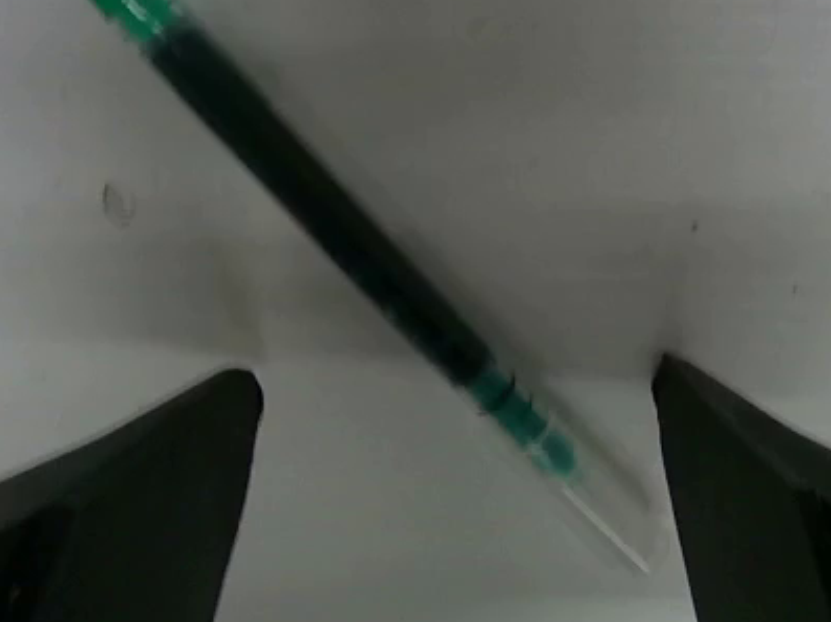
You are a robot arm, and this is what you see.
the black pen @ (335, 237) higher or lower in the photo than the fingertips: higher
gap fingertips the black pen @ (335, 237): 34 millimeters
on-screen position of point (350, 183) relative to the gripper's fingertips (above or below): above
